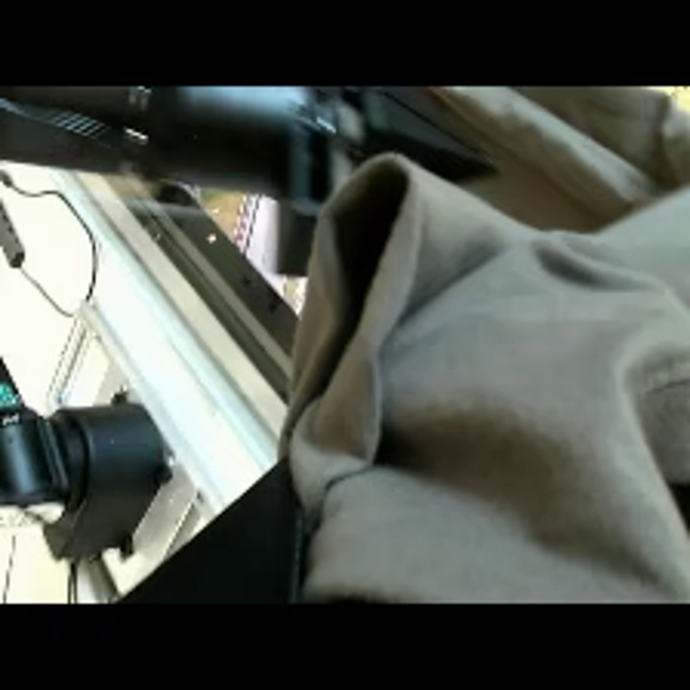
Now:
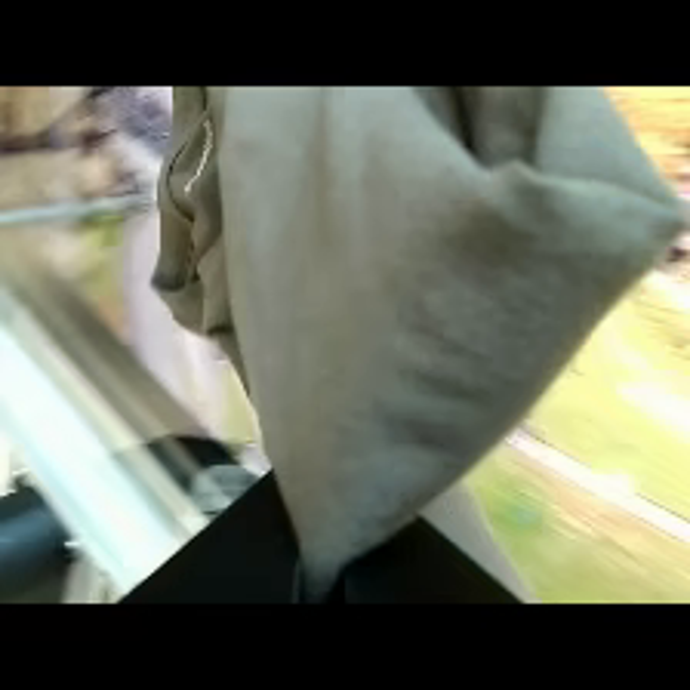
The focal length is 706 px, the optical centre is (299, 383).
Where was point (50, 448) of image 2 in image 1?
[164, 377]
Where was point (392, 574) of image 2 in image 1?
on the gripper
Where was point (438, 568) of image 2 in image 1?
on the gripper
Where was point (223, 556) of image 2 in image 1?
on the gripper
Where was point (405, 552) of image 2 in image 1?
on the gripper
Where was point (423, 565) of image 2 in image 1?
on the gripper
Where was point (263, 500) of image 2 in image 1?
on the gripper
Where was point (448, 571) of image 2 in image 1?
on the gripper
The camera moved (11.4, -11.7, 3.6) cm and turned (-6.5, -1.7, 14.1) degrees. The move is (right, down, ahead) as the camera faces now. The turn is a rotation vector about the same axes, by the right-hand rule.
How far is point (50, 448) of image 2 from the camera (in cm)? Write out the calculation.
Match in image 1: (164, 377)
Lens distortion: small
Without the rotation = (164, 377) rotated by (6.5, 1.7, -14.1) degrees = (178, 328)
Parallax in x = 178 - 50 = 128 px
Pixels from centre = 178 - 299 = -121 px
Depth = (focal length × move right - pixels from centre × move ahead) / parallax = (706 × 11.4 - (-121) × 3.6) / 128 = (8048.4 - (-435.6)) / 128 = 8484 / 128 = 66.3 cm
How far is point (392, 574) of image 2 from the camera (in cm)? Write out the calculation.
Match in image 1: it moves with the camera, so can't triangulate
Depth by eye ≈ 10.6 cm
